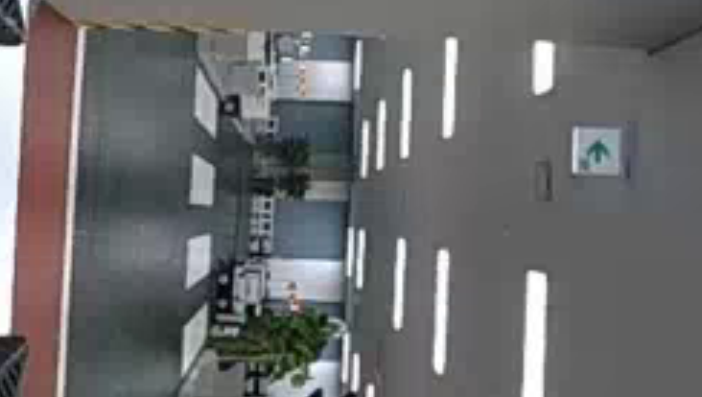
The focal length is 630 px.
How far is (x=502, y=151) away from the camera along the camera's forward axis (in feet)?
16.797

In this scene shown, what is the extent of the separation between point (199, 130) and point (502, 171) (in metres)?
3.574

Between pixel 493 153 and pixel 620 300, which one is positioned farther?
pixel 493 153

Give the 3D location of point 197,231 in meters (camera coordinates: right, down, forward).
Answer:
(-1.827, 0.391, 7.220)

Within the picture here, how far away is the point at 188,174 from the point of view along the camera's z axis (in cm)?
646.0

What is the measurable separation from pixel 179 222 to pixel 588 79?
3958mm

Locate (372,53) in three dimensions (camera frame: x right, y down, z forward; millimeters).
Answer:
(298, -2233, 9680)

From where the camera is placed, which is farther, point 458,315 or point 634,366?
point 458,315

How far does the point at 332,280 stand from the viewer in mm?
10226

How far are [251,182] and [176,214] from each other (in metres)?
4.360

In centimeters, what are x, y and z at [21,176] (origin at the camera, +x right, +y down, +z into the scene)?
(-135.1, -8.8, 240.5)

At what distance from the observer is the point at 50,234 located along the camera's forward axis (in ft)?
8.949

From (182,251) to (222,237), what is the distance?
130.54 inches

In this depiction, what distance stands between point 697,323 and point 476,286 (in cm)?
297.5

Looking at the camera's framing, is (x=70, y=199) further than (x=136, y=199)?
No

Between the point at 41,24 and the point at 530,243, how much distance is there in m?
3.356

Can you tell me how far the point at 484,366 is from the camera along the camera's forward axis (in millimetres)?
5287

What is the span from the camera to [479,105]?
577.4cm

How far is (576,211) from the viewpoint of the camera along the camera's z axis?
378.7 centimetres

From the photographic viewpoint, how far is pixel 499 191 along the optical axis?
5126mm

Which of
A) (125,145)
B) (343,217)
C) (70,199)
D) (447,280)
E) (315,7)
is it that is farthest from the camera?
(343,217)

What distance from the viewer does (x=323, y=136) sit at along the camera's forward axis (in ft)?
33.743

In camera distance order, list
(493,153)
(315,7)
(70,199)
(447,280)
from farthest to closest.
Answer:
(447,280), (493,153), (70,199), (315,7)
